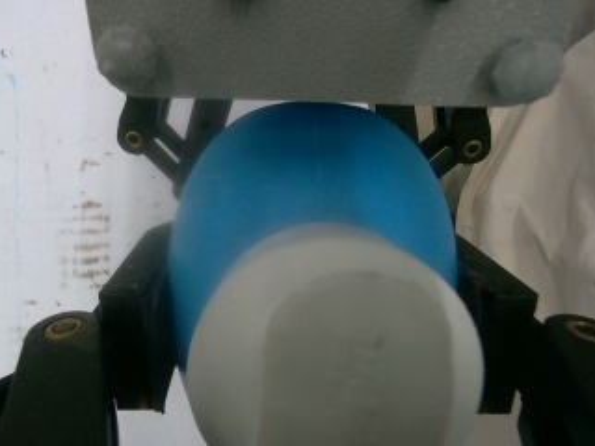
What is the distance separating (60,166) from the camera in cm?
30.5

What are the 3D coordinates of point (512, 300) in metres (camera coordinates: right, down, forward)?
(0.039, 0.014, 0.078)

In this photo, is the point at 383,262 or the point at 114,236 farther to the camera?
the point at 114,236

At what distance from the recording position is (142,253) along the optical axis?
0.285 ft

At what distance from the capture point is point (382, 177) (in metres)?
0.080

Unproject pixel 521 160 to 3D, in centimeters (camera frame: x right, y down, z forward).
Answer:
(21.9, -6.1, 41.8)

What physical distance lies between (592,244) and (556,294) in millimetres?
54

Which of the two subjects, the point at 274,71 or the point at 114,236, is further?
the point at 114,236

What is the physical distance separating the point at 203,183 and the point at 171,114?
256mm

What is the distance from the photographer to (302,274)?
0.059m

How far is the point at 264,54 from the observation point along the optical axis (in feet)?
0.205

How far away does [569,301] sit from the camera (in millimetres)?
372

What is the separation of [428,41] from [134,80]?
4.6 centimetres

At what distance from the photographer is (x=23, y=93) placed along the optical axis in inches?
11.85

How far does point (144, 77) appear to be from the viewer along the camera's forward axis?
6.2 cm

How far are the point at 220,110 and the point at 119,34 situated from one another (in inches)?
1.70

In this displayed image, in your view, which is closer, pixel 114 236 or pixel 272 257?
pixel 272 257
